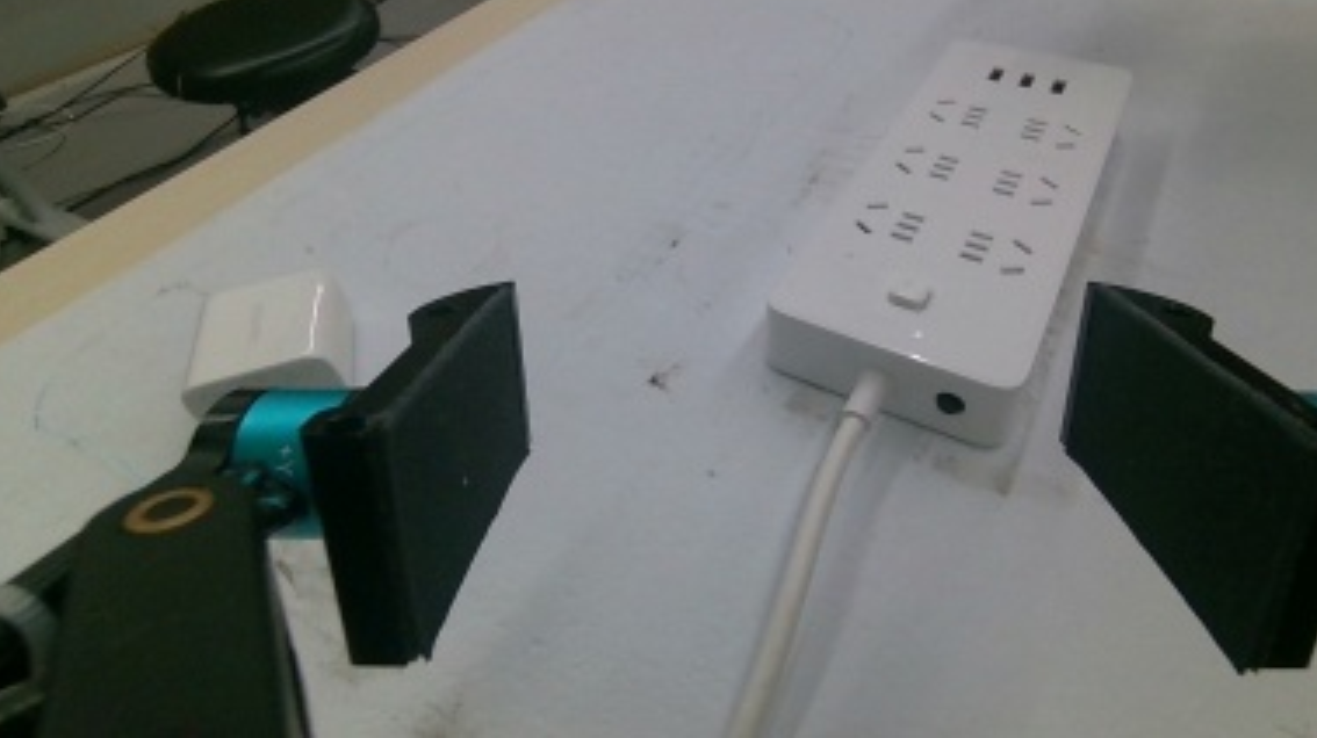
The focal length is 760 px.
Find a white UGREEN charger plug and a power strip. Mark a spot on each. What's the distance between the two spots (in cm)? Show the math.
White UGREEN charger plug: at (273, 342), depth ≈ 25.6 cm
Power strip: at (914, 297), depth ≈ 24.2 cm
Gap in the image plane ≈ 21.5 cm
Depth gap = 25.6 − 24.2 = 1.4 cm
Distance = √(gap in the image plane² + depth gap²) = √(21.5² + 1.4²) = 21.5 cm
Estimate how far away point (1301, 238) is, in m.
0.306
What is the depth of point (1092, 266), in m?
0.297
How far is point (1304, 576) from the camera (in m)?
0.068
